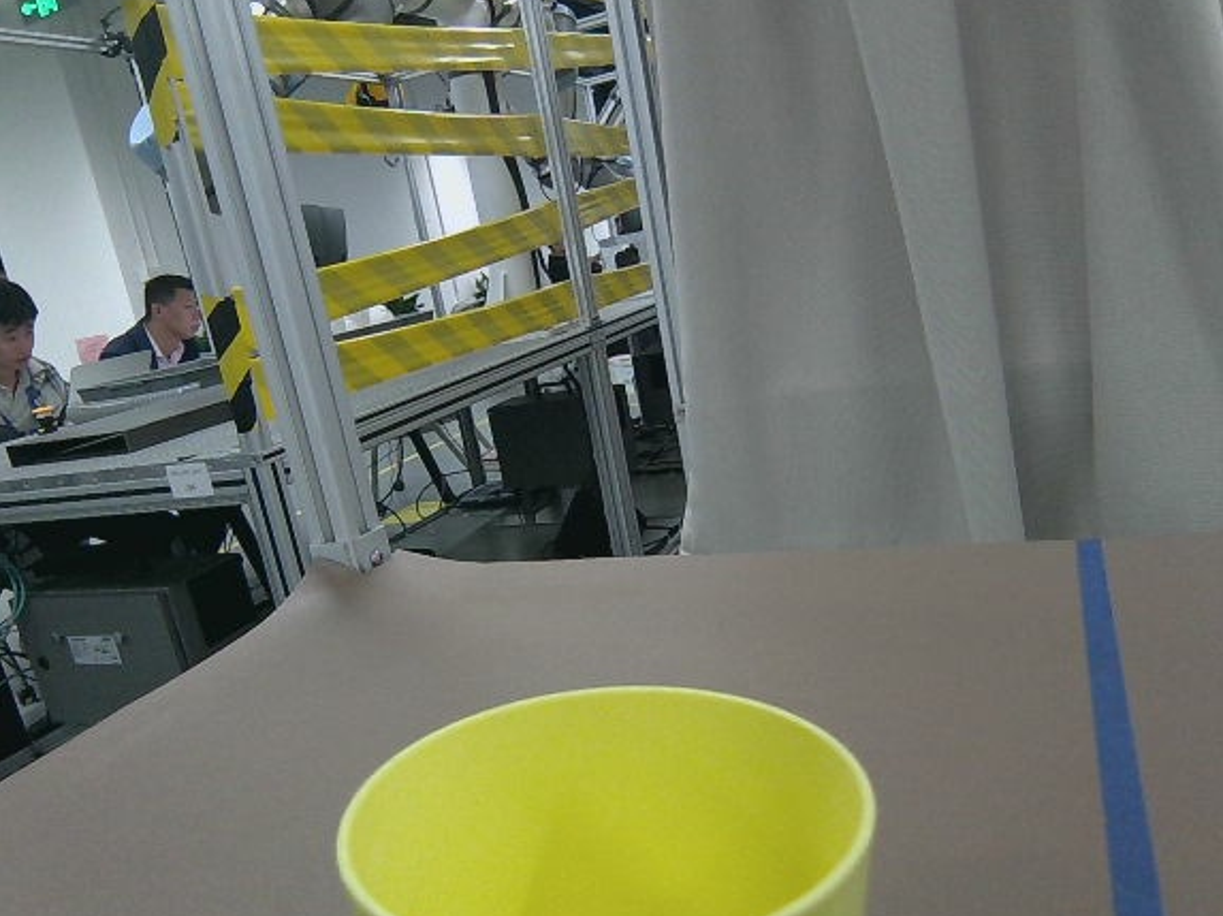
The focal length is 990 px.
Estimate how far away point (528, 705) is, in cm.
18.0
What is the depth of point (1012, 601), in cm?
40.2
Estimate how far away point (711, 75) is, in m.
1.00
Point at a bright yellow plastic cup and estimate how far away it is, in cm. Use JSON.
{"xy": [605, 842], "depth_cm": 18.5}
